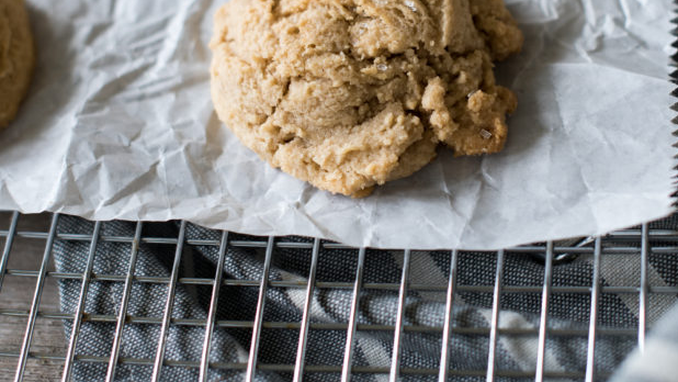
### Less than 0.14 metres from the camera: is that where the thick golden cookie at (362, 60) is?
No

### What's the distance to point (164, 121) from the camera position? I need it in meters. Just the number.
0.34

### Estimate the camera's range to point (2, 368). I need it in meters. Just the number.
0.32

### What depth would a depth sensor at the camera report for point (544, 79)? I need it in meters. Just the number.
0.33

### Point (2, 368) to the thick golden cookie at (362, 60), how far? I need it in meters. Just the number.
0.11

